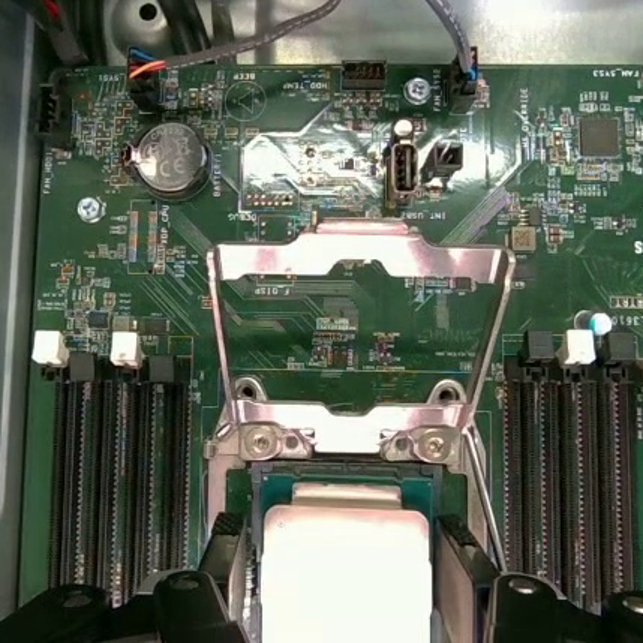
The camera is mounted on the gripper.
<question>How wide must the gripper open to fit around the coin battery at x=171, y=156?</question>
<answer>About 23 mm, judging by the image.</answer>
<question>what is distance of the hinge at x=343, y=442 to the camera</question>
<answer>The depth is 158 mm.</answer>
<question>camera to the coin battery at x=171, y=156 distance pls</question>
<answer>Maybe 168 mm.</answer>
